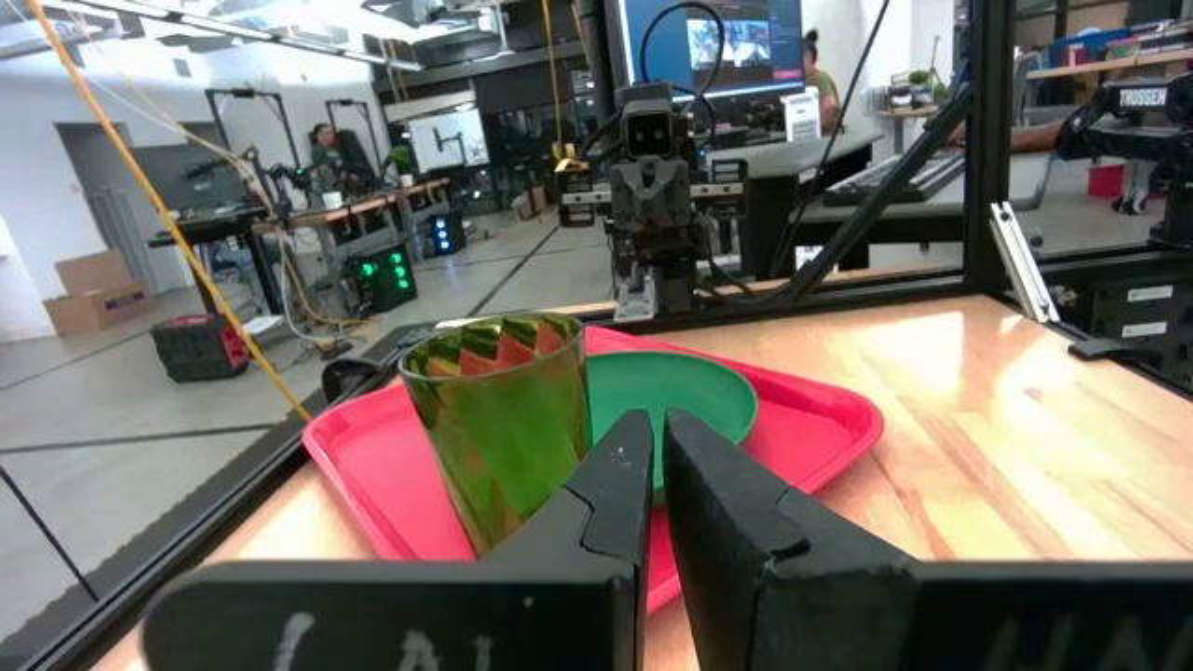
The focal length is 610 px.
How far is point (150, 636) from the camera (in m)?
0.036
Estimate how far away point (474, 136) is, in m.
5.781
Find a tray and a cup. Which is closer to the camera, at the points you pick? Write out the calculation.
Tray: pixel (366, 438), depth ≈ 59.2 cm
Cup: pixel (494, 379), depth ≈ 25.2 cm
Depths: 25.2 < 59.2
Answer: cup
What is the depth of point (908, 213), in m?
0.867
